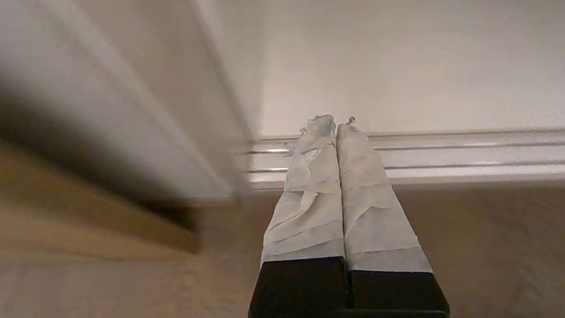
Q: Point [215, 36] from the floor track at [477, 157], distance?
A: It's about 59.5 cm.
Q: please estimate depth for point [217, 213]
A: 80.0 cm, roughly.
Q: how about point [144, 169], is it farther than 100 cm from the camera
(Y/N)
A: N
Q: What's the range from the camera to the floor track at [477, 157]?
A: Maybe 77.5 cm.
